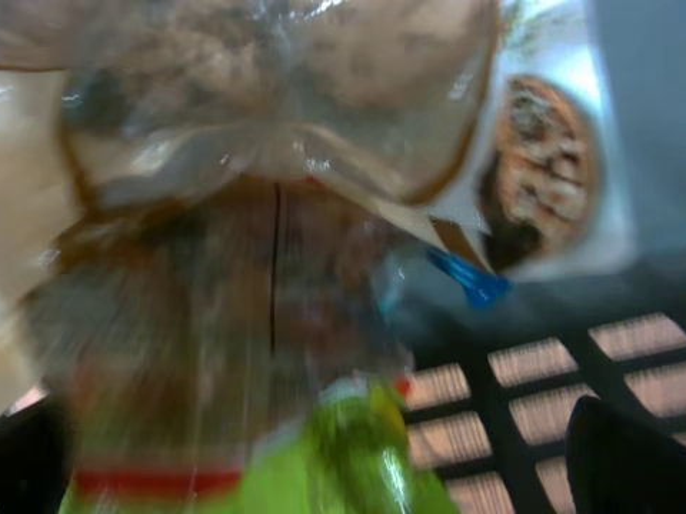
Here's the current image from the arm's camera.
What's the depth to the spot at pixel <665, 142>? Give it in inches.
6 in.
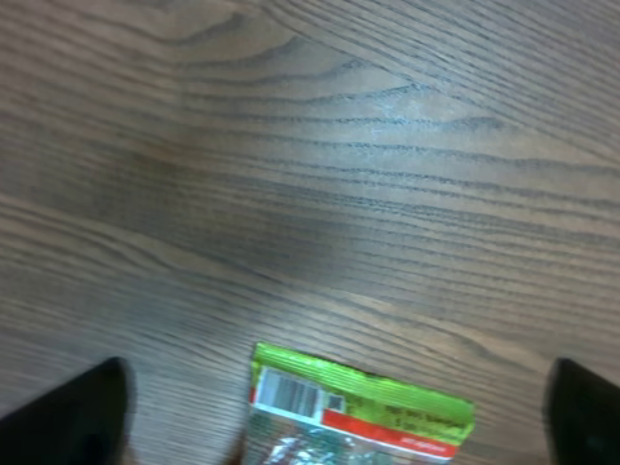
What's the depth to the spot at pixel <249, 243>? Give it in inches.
9 in.
